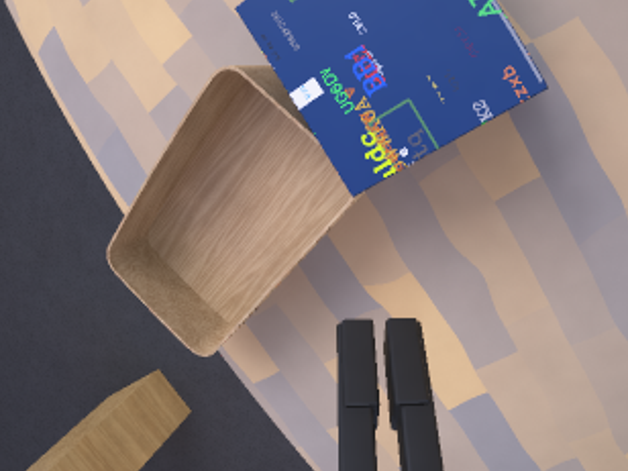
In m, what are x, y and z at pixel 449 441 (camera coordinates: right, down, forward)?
(0.115, 0.178, 0.392)

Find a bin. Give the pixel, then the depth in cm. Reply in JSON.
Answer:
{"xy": [227, 208], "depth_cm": 39.0}

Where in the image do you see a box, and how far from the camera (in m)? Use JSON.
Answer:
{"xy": [390, 41], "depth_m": 0.234}

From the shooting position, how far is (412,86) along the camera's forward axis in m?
0.237

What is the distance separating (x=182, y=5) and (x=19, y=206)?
64.61 inches

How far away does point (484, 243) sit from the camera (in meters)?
0.330

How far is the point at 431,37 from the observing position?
226 mm

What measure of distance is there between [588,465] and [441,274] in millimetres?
226

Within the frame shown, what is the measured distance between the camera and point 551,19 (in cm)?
26.8

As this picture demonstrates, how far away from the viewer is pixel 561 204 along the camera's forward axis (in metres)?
0.303

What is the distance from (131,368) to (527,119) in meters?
1.696

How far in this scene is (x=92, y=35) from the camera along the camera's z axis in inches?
15.27

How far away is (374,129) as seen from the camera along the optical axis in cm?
25.1

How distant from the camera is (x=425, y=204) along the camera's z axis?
337 mm

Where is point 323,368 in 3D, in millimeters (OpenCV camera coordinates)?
(7, 112, 411)
